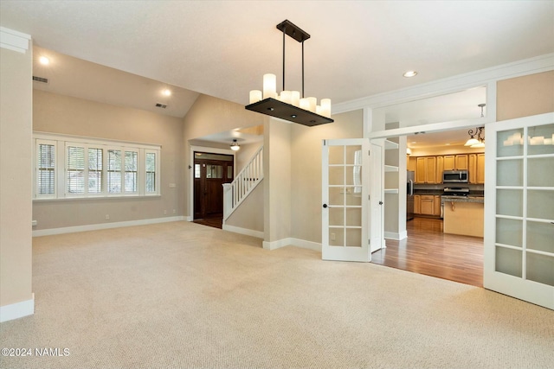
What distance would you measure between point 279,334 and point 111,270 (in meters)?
2.90

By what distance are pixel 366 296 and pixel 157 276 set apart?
2725mm

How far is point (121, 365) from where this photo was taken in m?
1.81

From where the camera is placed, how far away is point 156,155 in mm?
8016

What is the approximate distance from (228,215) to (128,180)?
3.25m

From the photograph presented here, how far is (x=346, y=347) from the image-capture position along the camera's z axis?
6.63 feet

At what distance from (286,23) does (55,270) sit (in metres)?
4.52

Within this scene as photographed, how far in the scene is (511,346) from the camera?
6.72 ft

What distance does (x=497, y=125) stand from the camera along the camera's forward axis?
3.05m

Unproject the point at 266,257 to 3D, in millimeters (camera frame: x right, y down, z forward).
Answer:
(-186, 1267, 4410)

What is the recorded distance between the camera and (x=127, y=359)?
1869 mm

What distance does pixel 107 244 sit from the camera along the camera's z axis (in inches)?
206

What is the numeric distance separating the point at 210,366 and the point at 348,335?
113 cm

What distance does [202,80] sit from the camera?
3.58 metres

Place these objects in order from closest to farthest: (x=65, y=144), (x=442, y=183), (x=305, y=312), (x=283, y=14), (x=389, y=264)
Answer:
(x=283, y=14)
(x=305, y=312)
(x=389, y=264)
(x=65, y=144)
(x=442, y=183)

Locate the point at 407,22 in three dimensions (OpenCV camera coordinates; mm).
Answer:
(1142, -1427, 2246)

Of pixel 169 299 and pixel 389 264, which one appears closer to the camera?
pixel 169 299

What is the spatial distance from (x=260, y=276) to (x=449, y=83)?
3.67 metres

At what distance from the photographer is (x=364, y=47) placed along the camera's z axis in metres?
2.70

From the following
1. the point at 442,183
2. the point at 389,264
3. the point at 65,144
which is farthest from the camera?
the point at 442,183

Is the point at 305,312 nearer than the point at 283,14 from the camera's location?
No

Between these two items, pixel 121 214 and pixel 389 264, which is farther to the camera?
pixel 121 214

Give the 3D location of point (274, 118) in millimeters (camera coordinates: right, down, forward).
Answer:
(-42, -1274, 4961)
